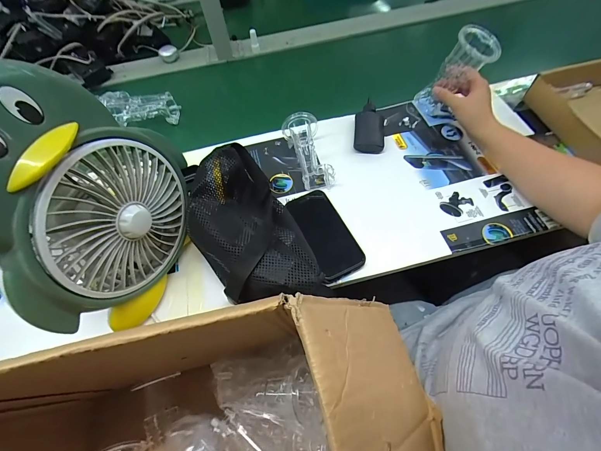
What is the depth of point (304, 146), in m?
0.48
